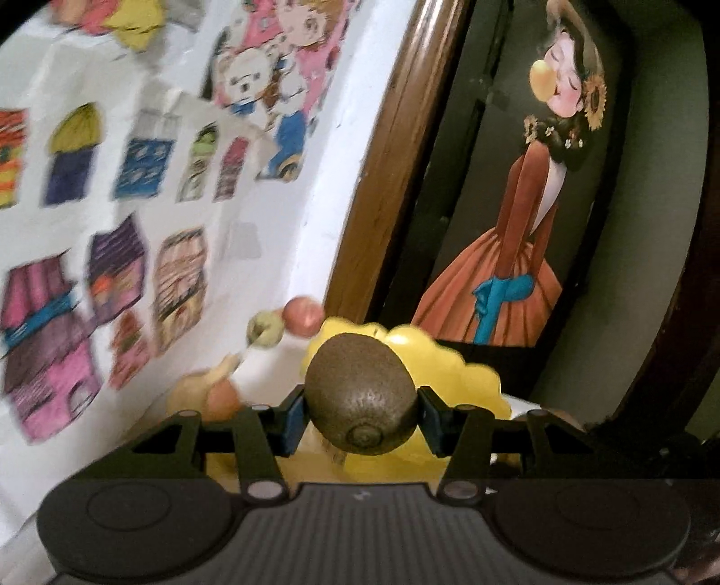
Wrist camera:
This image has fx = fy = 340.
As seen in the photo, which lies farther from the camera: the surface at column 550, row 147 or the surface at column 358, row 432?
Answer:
the surface at column 550, row 147
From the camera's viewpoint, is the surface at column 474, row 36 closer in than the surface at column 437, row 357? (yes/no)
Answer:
no
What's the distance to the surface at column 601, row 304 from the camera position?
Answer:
115.1 centimeters
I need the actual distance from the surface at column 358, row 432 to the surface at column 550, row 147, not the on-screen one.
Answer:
99.9 centimeters
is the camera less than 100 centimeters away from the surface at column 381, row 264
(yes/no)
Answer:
yes
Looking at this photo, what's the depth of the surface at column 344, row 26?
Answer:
33.0 centimeters
